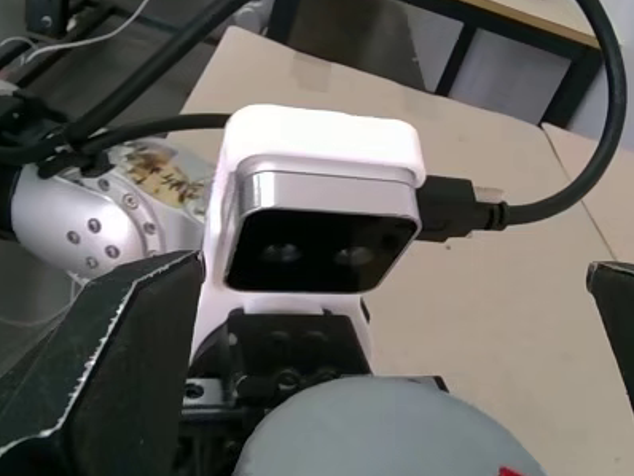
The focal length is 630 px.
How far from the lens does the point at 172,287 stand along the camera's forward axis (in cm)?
8.9

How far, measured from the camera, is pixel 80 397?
6.2 cm

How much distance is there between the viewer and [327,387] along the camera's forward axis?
10.8 centimetres

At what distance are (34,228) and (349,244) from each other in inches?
6.06

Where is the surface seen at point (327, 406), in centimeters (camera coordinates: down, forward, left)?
(2.7, 10.3, -0.2)

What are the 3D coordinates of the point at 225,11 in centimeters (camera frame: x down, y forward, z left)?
(-5.8, 16.0, 2.3)

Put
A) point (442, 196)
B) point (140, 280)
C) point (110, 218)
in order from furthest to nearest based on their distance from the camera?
1. point (110, 218)
2. point (442, 196)
3. point (140, 280)

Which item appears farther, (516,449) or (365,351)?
(365,351)

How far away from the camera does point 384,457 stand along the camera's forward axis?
0.095m

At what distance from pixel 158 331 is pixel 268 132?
6.5 centimetres

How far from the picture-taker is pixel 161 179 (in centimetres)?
24.3

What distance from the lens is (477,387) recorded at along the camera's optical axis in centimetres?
36.8

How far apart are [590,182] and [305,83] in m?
0.511

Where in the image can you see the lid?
(379, 472)

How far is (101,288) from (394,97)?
652mm

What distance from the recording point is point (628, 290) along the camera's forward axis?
9.2 centimetres

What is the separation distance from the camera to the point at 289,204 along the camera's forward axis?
131mm
